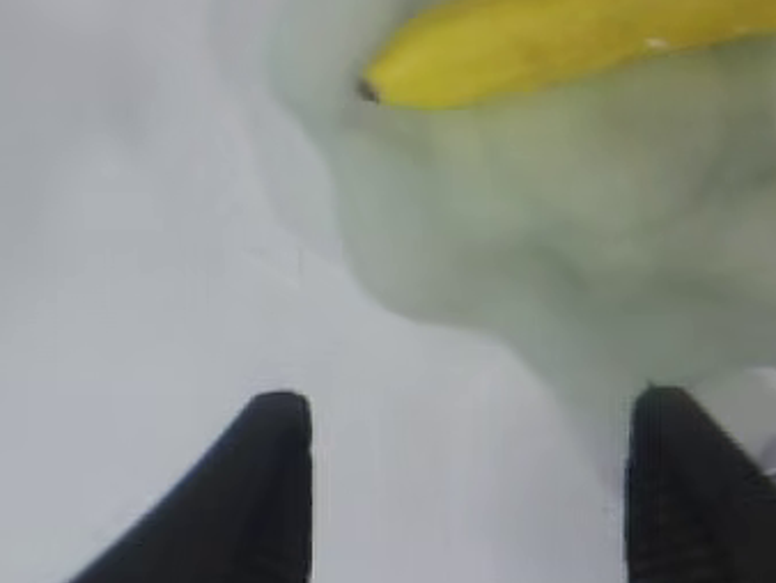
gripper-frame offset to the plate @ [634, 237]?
58 mm right, 83 mm down, 244 mm forward
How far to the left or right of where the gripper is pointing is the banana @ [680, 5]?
71 mm right
